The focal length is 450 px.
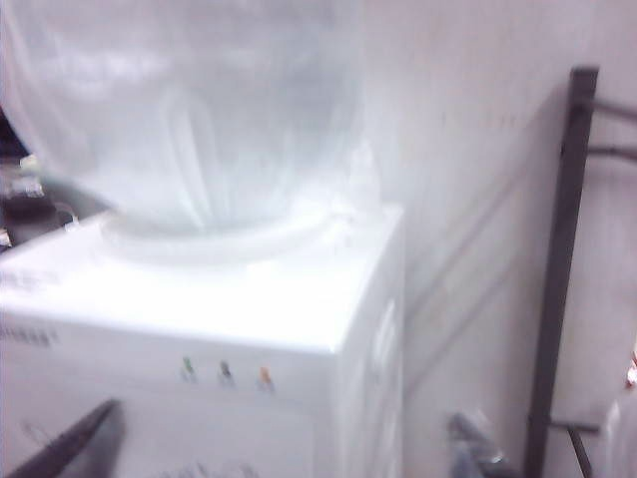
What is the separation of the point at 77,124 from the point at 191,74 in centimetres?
7.9

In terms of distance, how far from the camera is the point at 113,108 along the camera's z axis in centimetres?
25.5

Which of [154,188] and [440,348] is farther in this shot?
[440,348]

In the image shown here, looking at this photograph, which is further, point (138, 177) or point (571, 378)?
point (571, 378)

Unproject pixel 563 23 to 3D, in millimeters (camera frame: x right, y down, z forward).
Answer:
(220, -193, 405)

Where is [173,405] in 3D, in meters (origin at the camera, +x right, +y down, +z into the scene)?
(-0.088, 0.101, 0.279)

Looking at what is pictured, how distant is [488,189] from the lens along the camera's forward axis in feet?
1.546

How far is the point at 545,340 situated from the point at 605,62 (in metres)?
0.284

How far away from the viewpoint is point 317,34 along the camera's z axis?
0.263m

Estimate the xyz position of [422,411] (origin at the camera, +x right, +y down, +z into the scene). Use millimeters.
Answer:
(133, 220, 580)

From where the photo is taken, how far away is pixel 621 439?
42.6cm

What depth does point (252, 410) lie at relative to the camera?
0.859 ft

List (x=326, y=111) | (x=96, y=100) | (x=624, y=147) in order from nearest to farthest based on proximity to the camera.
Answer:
(x=96, y=100) → (x=326, y=111) → (x=624, y=147)

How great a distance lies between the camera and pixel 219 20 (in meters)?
0.239

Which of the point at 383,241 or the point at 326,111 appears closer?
the point at 326,111

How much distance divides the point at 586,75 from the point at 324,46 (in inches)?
10.64

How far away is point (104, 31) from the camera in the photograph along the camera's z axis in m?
0.237

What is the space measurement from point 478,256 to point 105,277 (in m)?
0.371

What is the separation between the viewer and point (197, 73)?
0.808 feet

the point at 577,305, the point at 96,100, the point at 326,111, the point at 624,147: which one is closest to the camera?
the point at 96,100

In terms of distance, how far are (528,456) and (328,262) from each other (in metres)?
0.411

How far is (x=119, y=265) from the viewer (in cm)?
34.1

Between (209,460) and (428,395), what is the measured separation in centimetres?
35.8
